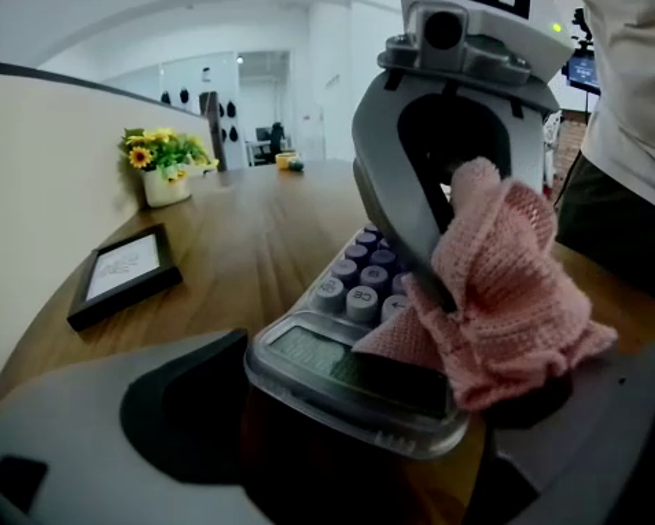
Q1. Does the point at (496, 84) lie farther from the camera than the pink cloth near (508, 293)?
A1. Yep.

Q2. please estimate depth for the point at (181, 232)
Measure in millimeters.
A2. 271 millimeters from the camera.

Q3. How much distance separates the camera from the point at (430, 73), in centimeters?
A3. Around 8.0 centimeters.

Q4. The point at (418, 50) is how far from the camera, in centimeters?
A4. Approximately 7.4 centimeters.

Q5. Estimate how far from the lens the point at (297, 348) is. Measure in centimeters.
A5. 9.3 centimeters or so.

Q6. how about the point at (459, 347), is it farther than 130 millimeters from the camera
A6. Nope.

